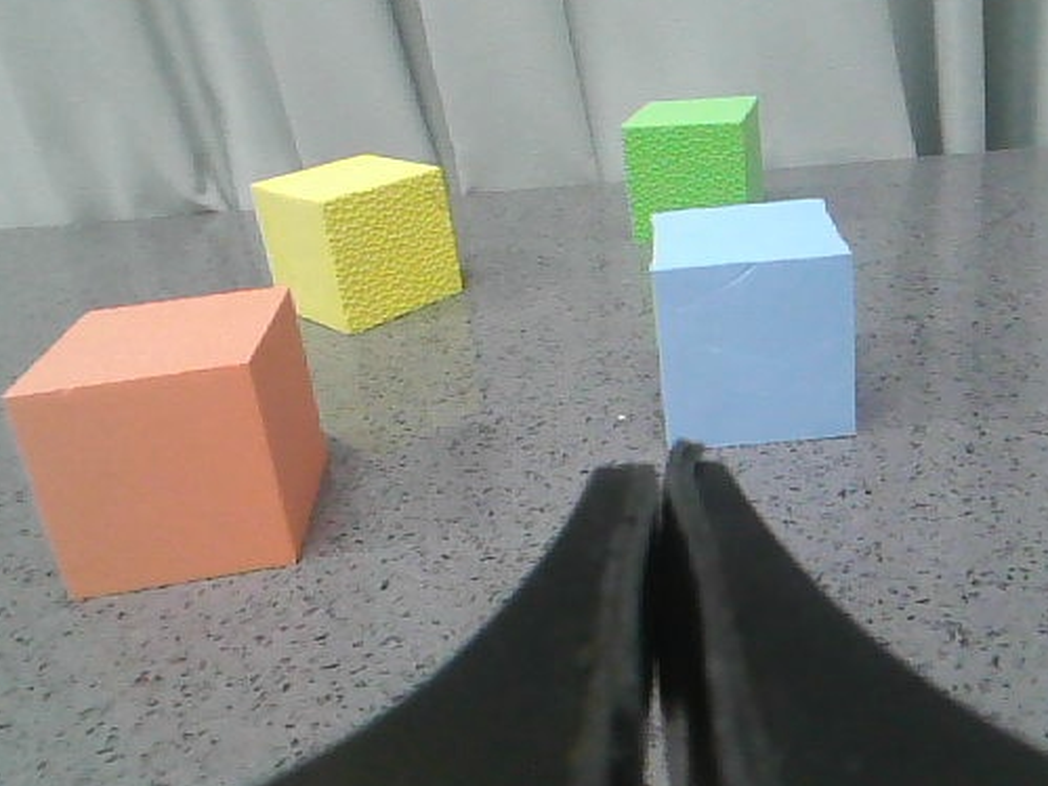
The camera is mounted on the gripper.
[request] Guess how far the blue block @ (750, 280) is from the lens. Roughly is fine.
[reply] 30 cm
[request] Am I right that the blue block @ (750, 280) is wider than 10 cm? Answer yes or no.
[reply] No
